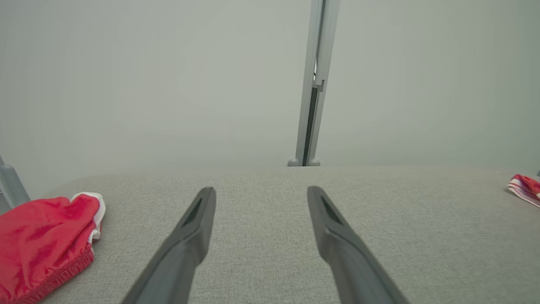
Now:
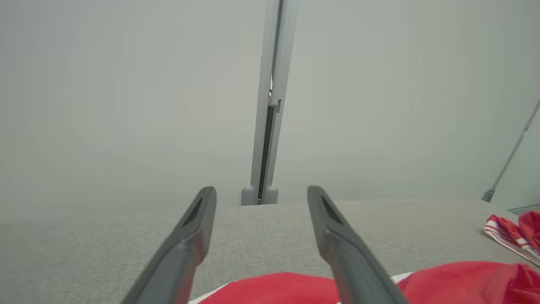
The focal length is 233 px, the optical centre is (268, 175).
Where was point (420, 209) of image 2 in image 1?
[450, 172]
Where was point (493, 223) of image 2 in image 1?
[516, 181]
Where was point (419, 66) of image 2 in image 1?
[463, 41]
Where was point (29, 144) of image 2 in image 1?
[127, 123]
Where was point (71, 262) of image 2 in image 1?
[181, 190]
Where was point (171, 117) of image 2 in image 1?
[231, 99]
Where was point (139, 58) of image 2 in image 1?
[207, 51]
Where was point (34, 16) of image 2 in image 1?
[131, 22]
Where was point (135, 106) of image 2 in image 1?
[204, 90]
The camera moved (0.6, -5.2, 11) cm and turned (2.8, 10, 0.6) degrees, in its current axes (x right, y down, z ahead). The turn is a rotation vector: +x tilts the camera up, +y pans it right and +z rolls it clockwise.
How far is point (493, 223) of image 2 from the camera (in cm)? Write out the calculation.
Match in image 1: (516, 181)
Lens distortion: too large to triangulate
Depth: about 37.3 cm
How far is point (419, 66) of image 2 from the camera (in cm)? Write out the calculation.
Match in image 1: (463, 41)
Lens distortion: too large to triangulate
Depth: about 68.0 cm
